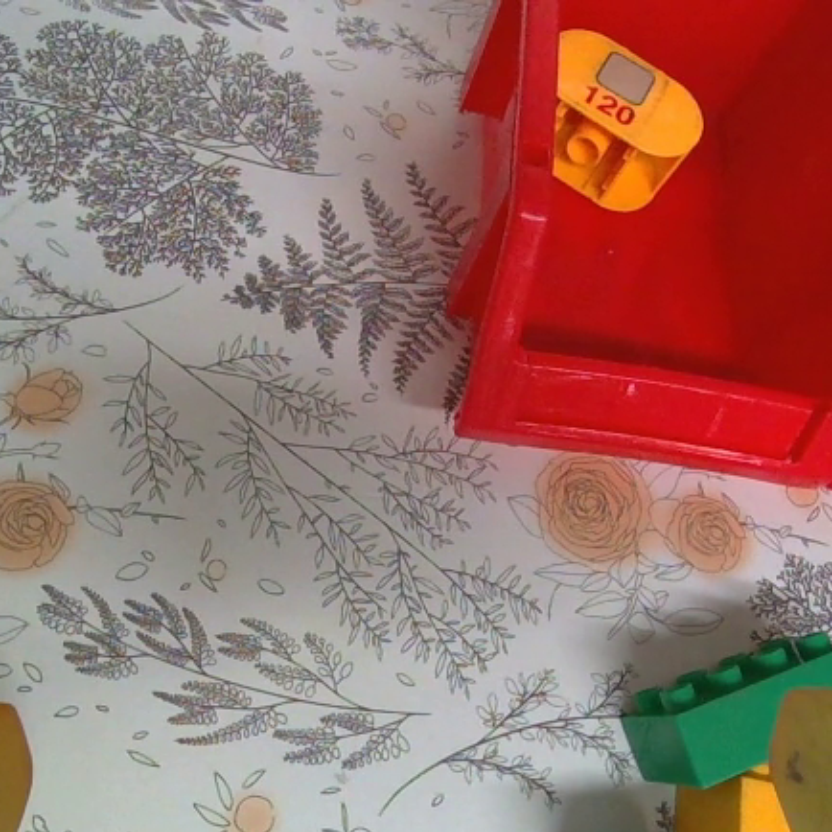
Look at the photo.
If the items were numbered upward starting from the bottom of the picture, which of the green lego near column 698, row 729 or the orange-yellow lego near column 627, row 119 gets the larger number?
The orange-yellow lego.
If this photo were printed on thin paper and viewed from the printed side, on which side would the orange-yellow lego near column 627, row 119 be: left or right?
Right.
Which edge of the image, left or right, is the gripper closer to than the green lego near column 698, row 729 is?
Left.
